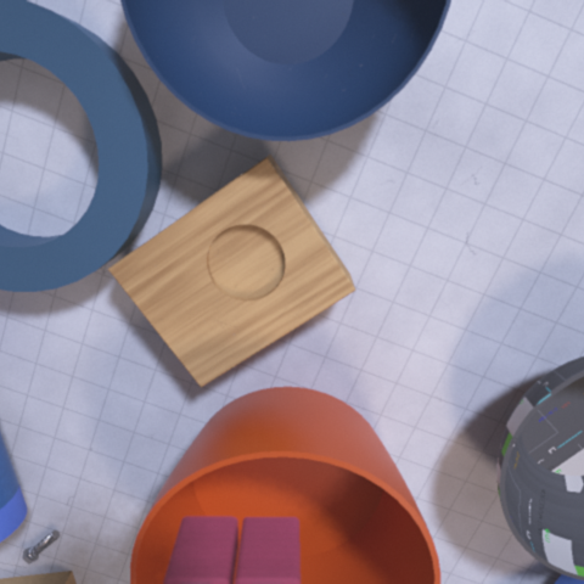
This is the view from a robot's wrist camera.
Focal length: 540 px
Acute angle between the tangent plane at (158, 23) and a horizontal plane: 60°
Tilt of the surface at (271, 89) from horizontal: 36°
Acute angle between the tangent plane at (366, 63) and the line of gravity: 50°
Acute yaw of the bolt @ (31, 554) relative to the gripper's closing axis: 41°
